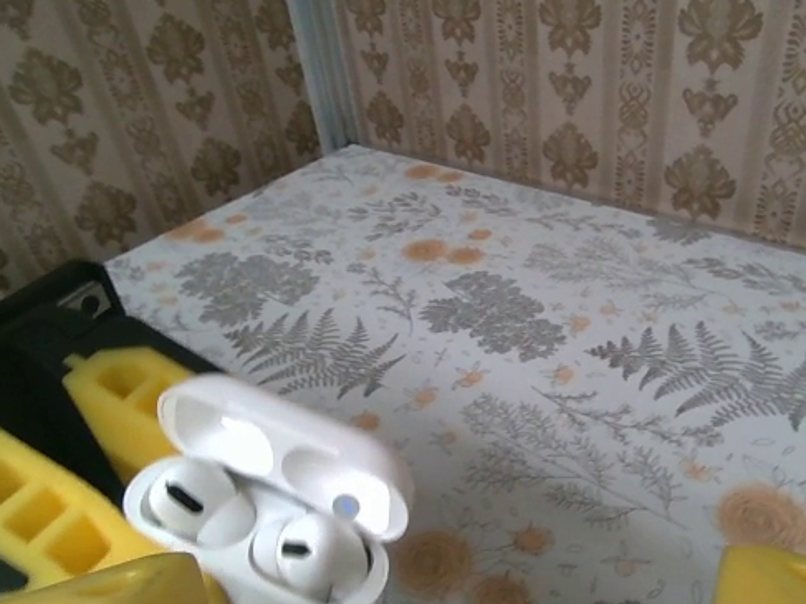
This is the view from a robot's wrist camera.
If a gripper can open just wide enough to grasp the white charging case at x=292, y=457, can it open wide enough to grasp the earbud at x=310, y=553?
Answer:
yes
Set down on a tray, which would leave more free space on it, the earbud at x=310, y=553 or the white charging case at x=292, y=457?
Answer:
the earbud
